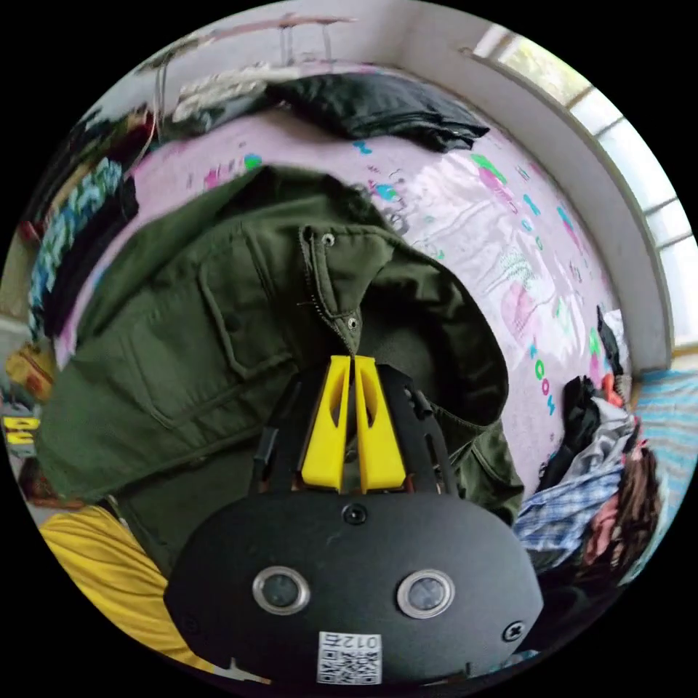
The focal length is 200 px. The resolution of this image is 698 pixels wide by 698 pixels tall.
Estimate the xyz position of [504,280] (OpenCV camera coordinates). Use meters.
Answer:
(0.269, -0.131, 0.279)

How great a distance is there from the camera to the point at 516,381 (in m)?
0.264

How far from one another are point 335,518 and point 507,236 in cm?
50.1

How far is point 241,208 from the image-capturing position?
18.6cm

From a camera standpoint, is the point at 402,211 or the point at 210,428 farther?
the point at 402,211

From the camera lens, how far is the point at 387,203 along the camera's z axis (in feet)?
0.829

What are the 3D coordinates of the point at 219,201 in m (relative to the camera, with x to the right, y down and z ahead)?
(-0.152, -0.181, 0.167)

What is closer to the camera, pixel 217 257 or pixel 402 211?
pixel 217 257

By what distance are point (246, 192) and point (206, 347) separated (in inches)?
7.54

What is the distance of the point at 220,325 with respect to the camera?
0.584 feet

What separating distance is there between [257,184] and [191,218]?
8.8cm

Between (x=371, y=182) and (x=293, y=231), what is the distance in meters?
0.182

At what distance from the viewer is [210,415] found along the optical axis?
175 mm

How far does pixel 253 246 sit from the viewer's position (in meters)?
0.176

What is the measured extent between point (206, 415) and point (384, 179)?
418mm

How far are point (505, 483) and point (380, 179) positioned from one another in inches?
19.96

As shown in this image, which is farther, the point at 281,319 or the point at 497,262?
the point at 497,262

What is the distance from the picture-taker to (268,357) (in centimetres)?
18.6

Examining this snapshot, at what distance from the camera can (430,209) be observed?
266mm

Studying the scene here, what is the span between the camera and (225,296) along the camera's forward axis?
179 mm

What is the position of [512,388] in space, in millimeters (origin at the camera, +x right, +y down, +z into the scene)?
(262, 53, 262)
